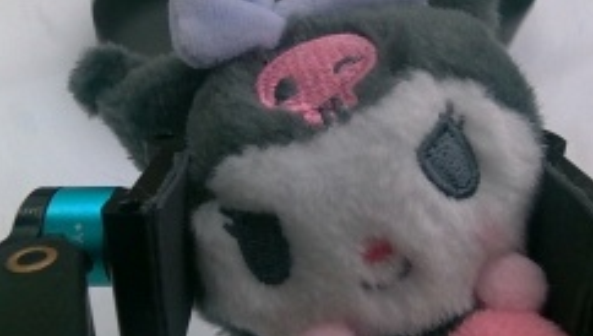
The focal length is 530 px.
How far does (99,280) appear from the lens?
0.083m

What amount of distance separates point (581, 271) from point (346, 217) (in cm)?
3.4

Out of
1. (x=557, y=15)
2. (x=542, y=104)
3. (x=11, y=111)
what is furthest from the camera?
(x=557, y=15)

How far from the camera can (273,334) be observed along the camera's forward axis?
8.5 cm

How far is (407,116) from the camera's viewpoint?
81 mm

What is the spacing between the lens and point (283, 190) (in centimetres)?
8.1

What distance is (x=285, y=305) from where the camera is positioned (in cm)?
8.3

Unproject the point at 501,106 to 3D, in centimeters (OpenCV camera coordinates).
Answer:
(3.2, -1.0, 8.4)

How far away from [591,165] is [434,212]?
26.6 centimetres

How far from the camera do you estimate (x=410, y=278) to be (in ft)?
0.260

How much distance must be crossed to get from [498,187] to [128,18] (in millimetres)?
278

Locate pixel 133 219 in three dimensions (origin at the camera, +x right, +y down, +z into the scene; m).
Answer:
(-0.023, 0.007, 0.075)

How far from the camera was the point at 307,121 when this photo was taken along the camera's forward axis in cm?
8.4

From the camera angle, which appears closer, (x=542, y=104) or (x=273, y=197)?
(x=273, y=197)

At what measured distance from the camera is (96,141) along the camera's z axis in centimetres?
26.1

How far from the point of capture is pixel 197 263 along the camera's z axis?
0.291ft

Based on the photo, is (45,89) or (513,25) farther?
(513,25)

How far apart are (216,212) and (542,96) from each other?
0.989 ft

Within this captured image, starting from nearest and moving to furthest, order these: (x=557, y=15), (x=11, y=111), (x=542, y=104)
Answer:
(x=11, y=111)
(x=542, y=104)
(x=557, y=15)

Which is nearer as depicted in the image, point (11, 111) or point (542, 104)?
point (11, 111)

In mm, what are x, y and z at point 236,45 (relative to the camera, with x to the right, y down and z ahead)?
(-11, -22, 93)

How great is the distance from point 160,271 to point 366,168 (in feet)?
0.110

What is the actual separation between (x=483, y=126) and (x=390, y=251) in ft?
0.081
